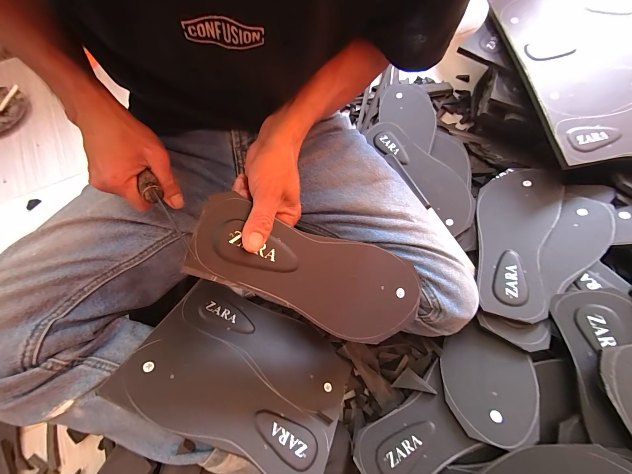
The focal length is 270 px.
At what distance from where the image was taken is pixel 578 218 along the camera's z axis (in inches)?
15.49

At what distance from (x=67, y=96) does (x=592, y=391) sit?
607 millimetres

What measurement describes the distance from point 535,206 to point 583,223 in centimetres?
6.1

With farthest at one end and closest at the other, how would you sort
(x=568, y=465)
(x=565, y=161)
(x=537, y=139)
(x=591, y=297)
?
(x=537, y=139)
(x=565, y=161)
(x=591, y=297)
(x=568, y=465)

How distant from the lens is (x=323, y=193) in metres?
0.369

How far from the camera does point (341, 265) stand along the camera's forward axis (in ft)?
0.952

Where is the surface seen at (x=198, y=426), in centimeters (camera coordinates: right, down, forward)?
(-12.5, 20.2, 28.8)

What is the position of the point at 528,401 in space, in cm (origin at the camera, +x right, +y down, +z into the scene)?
(24.0, 18.6, 30.5)

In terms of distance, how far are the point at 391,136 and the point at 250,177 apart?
343 mm

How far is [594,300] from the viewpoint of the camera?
0.322m

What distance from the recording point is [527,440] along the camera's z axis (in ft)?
0.936

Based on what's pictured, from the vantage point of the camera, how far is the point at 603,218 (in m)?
0.380

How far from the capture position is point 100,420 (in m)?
0.287

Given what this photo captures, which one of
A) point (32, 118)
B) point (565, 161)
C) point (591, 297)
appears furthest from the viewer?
point (32, 118)

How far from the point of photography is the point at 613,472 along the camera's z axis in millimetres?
244

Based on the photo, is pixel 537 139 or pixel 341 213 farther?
pixel 537 139

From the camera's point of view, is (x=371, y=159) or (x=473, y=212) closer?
(x=371, y=159)

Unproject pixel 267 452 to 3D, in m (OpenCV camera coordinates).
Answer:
(-0.053, 0.234, 0.293)

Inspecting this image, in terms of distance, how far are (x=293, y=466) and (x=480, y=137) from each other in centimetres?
60.2

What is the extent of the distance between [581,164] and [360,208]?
0.299m

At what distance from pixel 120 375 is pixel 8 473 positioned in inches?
10.39

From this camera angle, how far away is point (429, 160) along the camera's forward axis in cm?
47.4

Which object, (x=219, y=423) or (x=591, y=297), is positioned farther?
(x=591, y=297)
